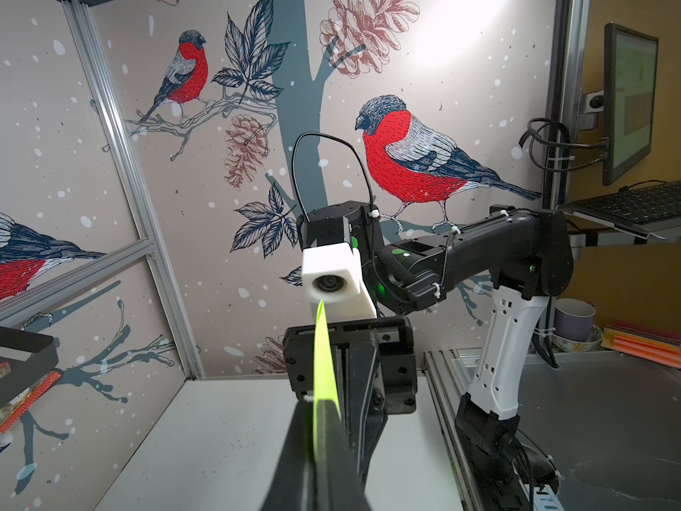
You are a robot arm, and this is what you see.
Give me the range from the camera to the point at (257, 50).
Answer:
24.3 inches.
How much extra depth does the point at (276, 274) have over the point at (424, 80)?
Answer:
6.5 inches.
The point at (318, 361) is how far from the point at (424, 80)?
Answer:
26.9 inches.
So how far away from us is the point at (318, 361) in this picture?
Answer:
4.4 inches.
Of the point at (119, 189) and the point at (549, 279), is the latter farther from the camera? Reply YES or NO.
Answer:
NO.
